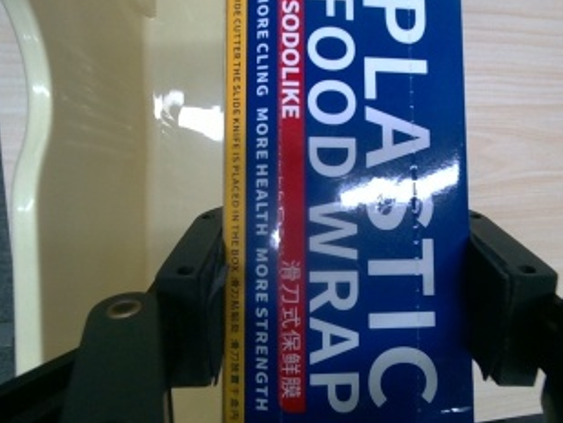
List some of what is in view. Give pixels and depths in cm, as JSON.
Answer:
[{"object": "plastic wrap box", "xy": [350, 201], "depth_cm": 8.6}]

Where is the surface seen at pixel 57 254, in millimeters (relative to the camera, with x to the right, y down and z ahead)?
(-98, 19, 177)

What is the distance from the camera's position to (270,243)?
85 mm

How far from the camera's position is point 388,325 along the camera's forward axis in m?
0.084

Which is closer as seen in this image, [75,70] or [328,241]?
[328,241]

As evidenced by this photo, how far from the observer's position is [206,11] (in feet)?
1.032

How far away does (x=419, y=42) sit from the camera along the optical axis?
3.51 inches

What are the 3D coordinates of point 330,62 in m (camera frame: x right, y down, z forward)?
(0.011, -0.033, 0.088)

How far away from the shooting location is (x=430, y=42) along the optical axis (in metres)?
0.089

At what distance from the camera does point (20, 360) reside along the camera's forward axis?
0.534 ft

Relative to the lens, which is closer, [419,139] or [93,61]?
[419,139]

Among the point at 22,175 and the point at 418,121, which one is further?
the point at 22,175

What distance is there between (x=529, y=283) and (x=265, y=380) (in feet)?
0.180

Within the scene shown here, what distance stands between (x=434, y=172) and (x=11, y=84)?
0.331 metres

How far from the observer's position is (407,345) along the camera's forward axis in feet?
0.274

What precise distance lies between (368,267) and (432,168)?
0.087 feet

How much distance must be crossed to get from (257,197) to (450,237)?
0.043 m

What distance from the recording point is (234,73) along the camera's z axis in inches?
3.47
